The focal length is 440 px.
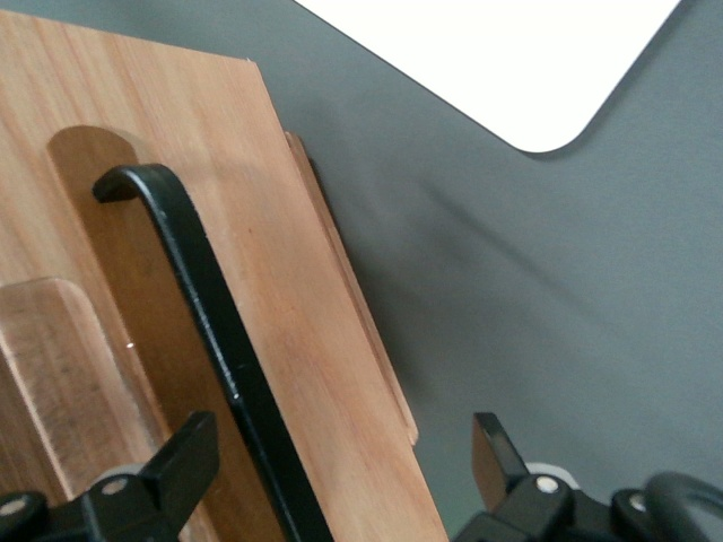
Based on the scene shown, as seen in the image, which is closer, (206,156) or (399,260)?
(206,156)

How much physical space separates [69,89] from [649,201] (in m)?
0.331

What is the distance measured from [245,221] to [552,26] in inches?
9.77

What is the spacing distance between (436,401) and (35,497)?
0.375m

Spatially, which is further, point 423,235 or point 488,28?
point 423,235

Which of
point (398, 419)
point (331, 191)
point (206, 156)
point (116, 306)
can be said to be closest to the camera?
point (116, 306)

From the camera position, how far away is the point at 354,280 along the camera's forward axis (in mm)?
437

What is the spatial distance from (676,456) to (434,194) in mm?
275

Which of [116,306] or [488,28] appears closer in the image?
[116,306]

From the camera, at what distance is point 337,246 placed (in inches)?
16.86

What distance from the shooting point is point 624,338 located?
0.323 m

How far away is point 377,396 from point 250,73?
0.643 ft

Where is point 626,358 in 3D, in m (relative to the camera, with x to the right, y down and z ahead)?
(0.196, 0.066, 0.326)

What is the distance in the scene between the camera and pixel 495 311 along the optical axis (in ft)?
1.223

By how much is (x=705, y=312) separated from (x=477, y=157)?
192mm

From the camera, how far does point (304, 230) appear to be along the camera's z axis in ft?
0.794

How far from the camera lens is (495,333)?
378mm

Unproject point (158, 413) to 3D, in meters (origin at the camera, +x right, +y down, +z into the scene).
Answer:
(-0.074, 0.051, 0.153)

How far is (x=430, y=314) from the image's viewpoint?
1.339 feet

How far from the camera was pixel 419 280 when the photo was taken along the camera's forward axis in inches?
15.96

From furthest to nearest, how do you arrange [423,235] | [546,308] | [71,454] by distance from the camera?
[423,235] > [546,308] > [71,454]

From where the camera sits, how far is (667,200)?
28.7cm

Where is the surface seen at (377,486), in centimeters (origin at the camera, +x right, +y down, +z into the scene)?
(0.6, 11.2, 22.5)
